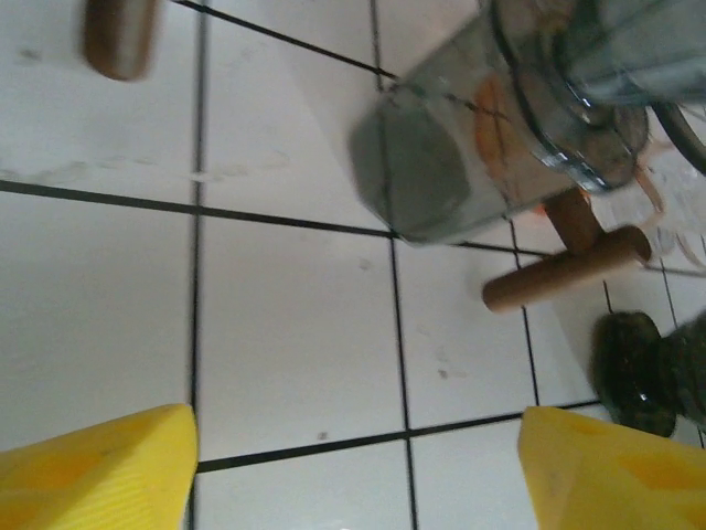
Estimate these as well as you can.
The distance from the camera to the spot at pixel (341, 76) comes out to 0.238 meters.
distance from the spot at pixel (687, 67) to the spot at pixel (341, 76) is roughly 0.160 meters
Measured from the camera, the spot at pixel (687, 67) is 0.122 meters away.
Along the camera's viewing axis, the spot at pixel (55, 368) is 0.144 meters out.
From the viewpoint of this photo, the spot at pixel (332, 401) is 0.193 meters away.
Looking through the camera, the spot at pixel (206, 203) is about 0.183 meters away.
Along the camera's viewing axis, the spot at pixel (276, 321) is 0.188 meters out.
